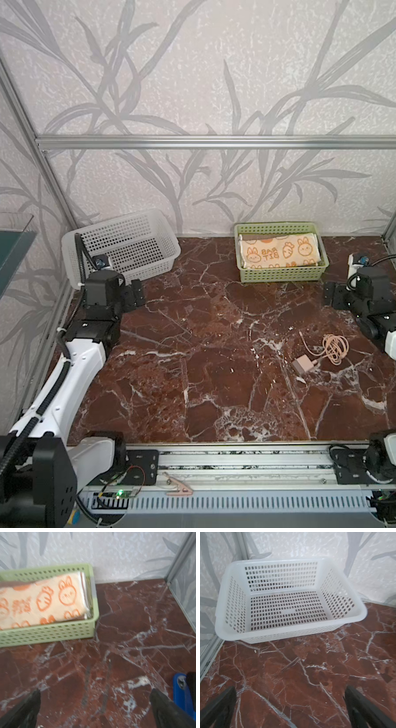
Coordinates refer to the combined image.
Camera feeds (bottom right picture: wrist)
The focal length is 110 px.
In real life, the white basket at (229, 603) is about 35 cm long.
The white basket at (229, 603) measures 25 cm across.
